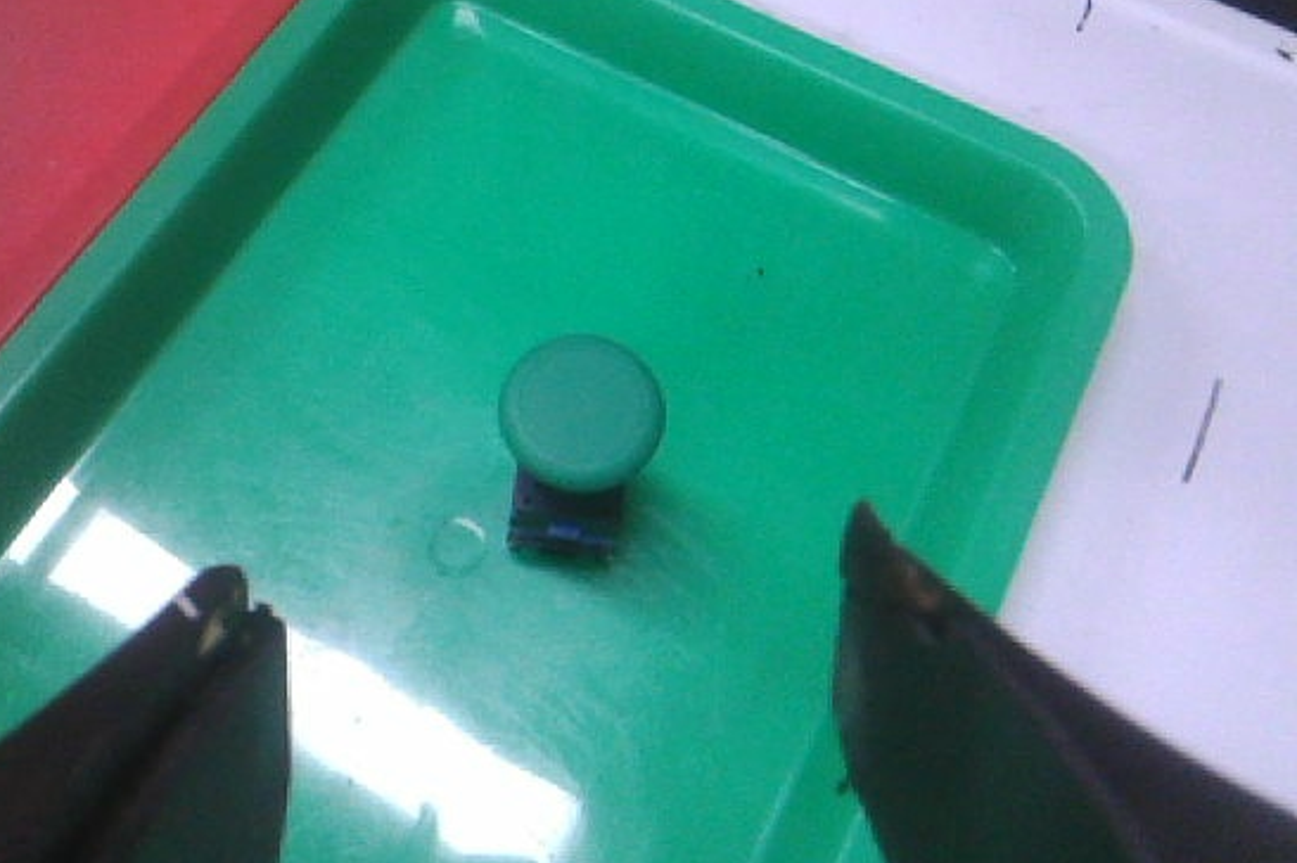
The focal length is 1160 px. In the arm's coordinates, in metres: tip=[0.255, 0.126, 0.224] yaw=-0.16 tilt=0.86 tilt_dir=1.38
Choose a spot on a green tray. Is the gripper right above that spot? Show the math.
Green tray: at (776, 209)
Where the gripper would land: (539, 843)
Error right in the picture: about 0.081 m
Error up in the picture: about 0.185 m
Picture right, in the arm's axes = (cos(yaw), sin(yaw)) = (cos(-0.16), sin(-0.16)) = (0.987, -0.159)
Picture up, in the arm's axes = (-sin(yaw), cos(yaw)) = (0.159, 0.987)
Move = error right * picture right + error up * picture up = 0.081 * (0.987, -0.159) + 0.185 * (0.159, 0.987) = (0.109, 0.170) m
New position = tip + move = (0.255, 0.126) + (0.109, 0.170) = (0.364, 0.296) m
Length of the move = sqrt(0.109^2 + 0.170^2) = 0.202 m
Lined up (within 0.02 m)? 0.202 >= 0.02, so no
